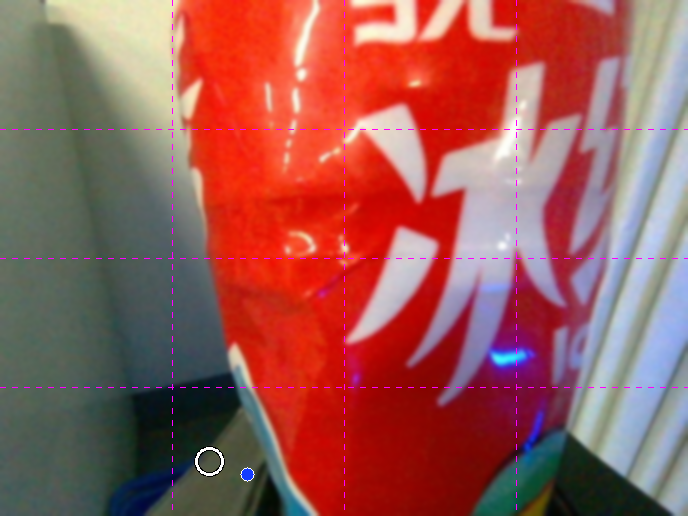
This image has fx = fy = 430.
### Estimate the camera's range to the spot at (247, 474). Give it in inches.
Around 2.5 inches.

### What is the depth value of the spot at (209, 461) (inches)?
Estimated at 2.6 inches.

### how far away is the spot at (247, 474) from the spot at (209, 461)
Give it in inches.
Around 0.3 inches.

